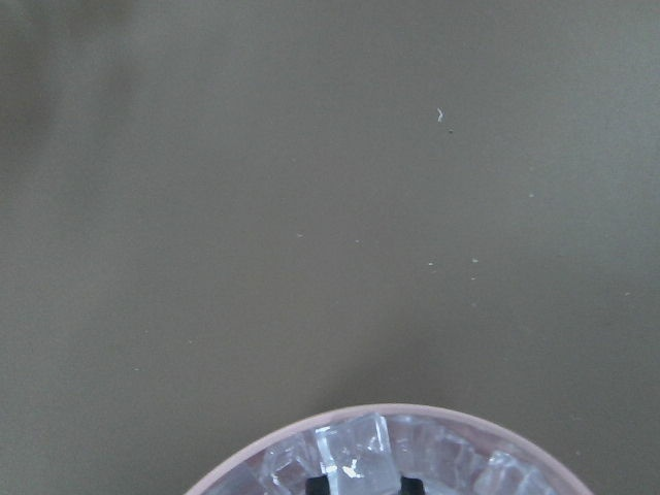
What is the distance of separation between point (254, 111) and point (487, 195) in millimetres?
141

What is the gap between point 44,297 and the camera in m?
0.25

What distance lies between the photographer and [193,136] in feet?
0.87

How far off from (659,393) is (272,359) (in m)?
0.22

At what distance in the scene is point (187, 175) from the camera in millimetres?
263

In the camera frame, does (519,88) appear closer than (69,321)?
No

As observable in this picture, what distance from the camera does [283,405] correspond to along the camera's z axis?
25.7cm

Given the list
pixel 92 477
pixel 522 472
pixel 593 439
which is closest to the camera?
pixel 522 472

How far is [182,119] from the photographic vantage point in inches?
10.46

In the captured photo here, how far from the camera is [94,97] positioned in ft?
0.86

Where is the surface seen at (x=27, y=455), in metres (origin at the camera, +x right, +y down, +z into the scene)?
(-0.156, 0.105, 0.245)

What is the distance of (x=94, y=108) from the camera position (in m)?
0.26

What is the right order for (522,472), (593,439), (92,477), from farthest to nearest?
(593,439)
(92,477)
(522,472)

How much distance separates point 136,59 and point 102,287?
127 mm

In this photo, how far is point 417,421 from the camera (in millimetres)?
202

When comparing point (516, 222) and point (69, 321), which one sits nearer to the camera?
point (69, 321)

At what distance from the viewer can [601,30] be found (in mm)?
289

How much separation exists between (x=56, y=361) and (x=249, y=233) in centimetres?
12.0

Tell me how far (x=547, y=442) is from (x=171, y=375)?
0.684 feet

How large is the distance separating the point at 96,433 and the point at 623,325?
29.5cm

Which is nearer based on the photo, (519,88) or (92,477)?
(92,477)

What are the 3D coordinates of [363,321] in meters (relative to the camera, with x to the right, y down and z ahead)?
(0.018, 0.039, 0.264)

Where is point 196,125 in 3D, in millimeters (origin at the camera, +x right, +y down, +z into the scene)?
(-74, -69, 266)
